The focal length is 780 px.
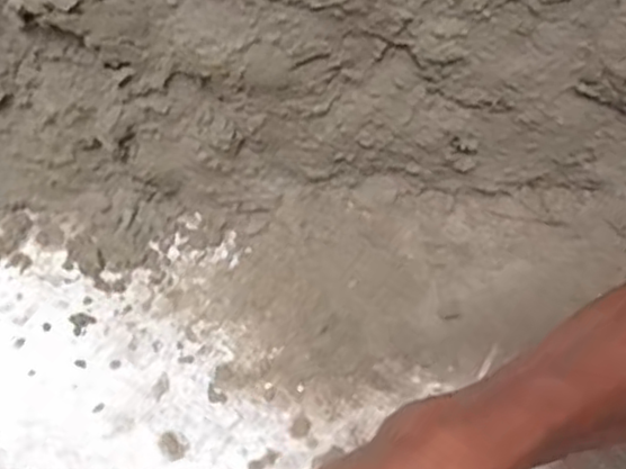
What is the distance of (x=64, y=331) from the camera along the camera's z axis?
0.823m

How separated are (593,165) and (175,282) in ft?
1.470

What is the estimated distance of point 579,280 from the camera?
747 millimetres

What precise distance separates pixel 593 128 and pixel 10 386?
623mm

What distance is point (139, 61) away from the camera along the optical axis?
720mm

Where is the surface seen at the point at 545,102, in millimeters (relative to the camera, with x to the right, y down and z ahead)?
(218, -123, 704)

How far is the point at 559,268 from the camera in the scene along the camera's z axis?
759 millimetres

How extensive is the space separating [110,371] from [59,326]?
0.273 feet

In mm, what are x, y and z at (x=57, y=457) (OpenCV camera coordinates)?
(-233, 208, 751)

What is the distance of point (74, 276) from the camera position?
0.855m

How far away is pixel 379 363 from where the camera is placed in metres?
0.736

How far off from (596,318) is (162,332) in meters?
0.547

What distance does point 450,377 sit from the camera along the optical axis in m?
0.718

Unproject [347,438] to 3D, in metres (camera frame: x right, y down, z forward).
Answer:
(0.034, 0.187, 0.709)

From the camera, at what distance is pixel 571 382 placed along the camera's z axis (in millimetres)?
304

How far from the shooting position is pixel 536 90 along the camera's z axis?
2.278 feet
